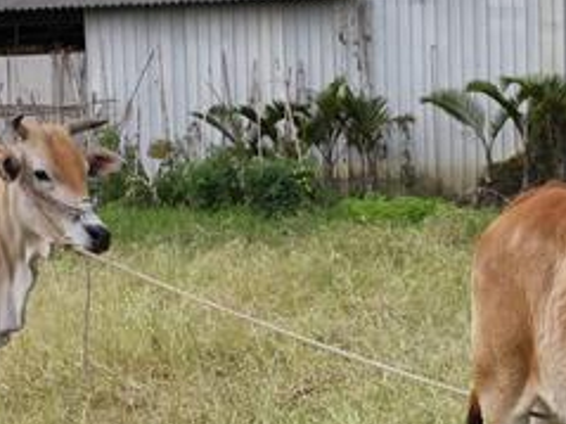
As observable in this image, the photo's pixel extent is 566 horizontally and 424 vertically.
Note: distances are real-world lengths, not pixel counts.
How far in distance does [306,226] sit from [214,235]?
110 cm

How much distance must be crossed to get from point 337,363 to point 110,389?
3.53 feet

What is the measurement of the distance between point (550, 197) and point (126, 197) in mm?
13024

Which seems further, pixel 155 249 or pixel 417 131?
pixel 417 131

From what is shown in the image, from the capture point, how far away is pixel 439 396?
764 centimetres

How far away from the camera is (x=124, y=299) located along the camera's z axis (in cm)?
1073

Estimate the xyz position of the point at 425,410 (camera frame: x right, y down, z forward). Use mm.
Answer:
(537, 751, 7243)

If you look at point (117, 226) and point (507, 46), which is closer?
point (117, 226)

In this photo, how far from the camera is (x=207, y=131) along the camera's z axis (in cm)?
2028

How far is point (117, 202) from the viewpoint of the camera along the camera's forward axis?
60.5 ft

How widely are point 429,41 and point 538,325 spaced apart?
14458 millimetres

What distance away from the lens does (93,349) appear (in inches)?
366

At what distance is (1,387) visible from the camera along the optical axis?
892 cm

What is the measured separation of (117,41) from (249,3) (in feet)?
5.27

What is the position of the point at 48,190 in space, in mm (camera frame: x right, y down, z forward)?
(-971, -89, 7932)

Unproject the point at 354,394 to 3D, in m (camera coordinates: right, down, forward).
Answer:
(0.29, 0.75, 7.86)

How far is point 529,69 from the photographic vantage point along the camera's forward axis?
1928 cm

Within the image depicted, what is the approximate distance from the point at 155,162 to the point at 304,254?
25.4ft

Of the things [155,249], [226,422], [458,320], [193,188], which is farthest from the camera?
[193,188]

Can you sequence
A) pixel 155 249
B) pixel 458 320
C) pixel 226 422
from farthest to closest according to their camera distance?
pixel 155 249, pixel 458 320, pixel 226 422

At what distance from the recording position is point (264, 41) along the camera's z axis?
20.1 m

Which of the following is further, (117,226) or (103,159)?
(117,226)

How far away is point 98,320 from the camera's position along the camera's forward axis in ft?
32.4
